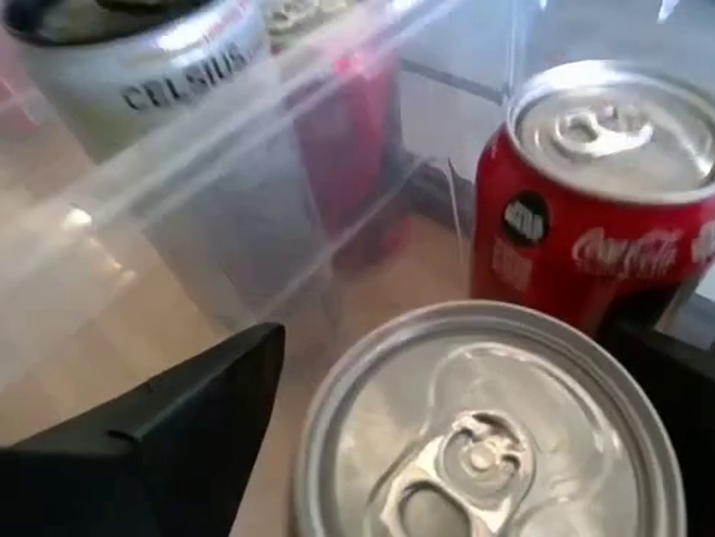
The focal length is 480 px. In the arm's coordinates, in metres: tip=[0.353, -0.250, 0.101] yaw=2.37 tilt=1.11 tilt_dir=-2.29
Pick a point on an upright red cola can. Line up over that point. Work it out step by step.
Upright red cola can: at (607, 203)
Where the gripper would land: (454, 499)
Gap right in the image: about 0.039 m
Gap up in the image: about 0.025 m
Image right, in the arm's axes = (cos(yaw), sin(yaw)) = (cos(2.37), sin(2.37)) = (-0.717, 0.697)
Image up, in the arm's axes = (-sin(yaw), cos(yaw)) = (-0.697, -0.717)
Move = gap right * image right + gap up * image up = 0.039 * (-0.717, 0.697) + 0.025 * (-0.697, -0.717) = (-0.045, 0.009) m
Goal = tip + move = (0.353, -0.250) + (-0.045, 0.009) = (0.308, -0.241) m
Length of the move = sqrt((-0.045)^2 + 0.009^2) = 0.046 m
Already lined up (within 0.02 m)? 0.046 >= 0.02, so no
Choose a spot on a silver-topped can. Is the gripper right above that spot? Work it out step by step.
Silver-topped can: at (487, 424)
Where the gripper would land: (454, 499)
Gap right in the image: about 0.005 m
Gap up in the image: about -0.027 m (measured in the arm's xy plane; from this camera angle, the point appears above the landing spot)
Image right, in the arm's axes = (cos(yaw), sin(yaw)) = (cos(2.37), sin(2.37)) = (-0.717, 0.697)
Image up, in the arm's axes = (-sin(yaw), cos(yaw)) = (-0.697, -0.717)
Move = gap right * image right + gap up * image up = 0.005 * (-0.717, 0.697) + (-0.027) * (-0.697, -0.717) = (0.015, 0.023) m
Goal = tip + move = (0.353, -0.250) + (0.015, 0.023) = (0.368, -0.227) m
Length of the move = sqrt(0.015^2 + 0.023^2) = 0.027 m
Lined up (within 0.02 m)? 0.027 >= 0.02, so no
